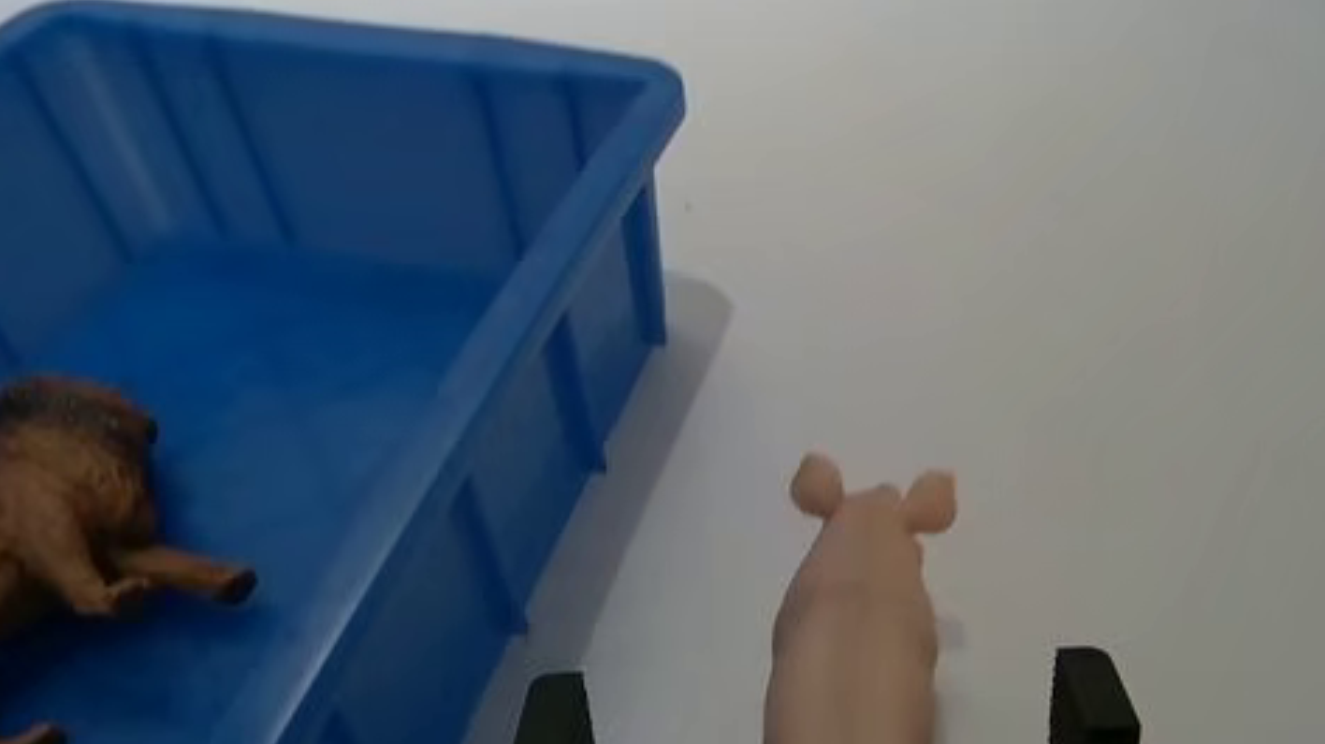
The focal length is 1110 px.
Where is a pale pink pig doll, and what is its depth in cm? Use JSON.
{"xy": [851, 689], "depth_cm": 17.2}
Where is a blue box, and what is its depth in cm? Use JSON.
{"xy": [318, 35], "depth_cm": 27.4}
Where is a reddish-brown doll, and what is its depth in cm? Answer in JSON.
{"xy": [23, 537], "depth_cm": 20.7}
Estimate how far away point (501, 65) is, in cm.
26.3
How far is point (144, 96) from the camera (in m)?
0.295
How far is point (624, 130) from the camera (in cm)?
24.7
